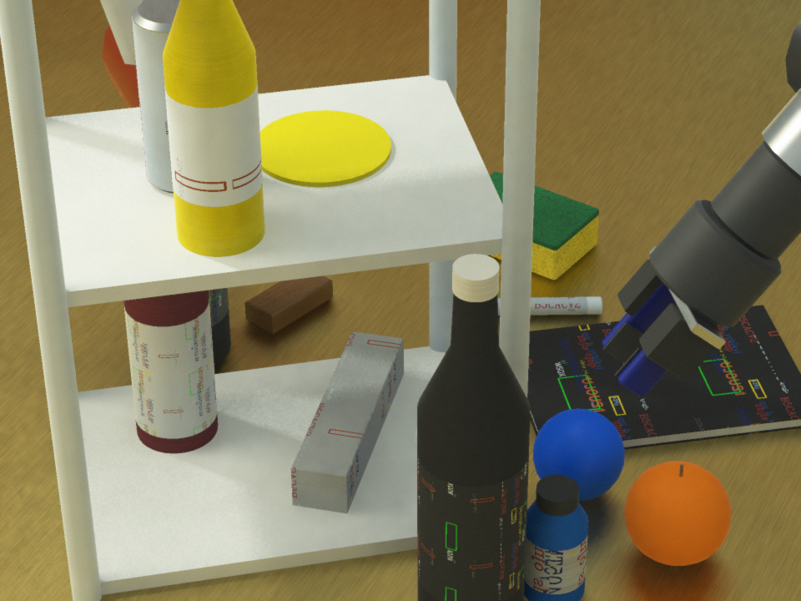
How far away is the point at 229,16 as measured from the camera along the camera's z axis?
1.373 meters

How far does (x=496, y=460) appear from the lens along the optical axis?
1434 millimetres

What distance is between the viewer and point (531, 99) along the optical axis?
1.401 meters

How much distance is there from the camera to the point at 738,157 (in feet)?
6.780

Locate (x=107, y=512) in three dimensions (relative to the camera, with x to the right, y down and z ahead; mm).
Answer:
(-221, 160, 1634)

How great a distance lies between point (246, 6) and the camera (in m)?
2.325

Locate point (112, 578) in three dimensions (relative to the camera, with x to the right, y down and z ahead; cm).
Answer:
(-20.9, 20.1, 157.6)

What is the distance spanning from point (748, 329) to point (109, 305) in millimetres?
546

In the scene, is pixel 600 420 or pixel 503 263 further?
pixel 600 420

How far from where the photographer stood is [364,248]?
4.799 ft

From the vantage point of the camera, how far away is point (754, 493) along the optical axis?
166.6 cm

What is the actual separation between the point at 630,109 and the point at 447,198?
668 millimetres

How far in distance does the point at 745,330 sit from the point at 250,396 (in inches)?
16.53

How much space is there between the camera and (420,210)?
59.06 inches

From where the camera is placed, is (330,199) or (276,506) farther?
(276,506)

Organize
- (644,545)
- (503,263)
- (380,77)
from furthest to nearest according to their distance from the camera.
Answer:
(380,77)
(644,545)
(503,263)

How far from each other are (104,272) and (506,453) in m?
0.292
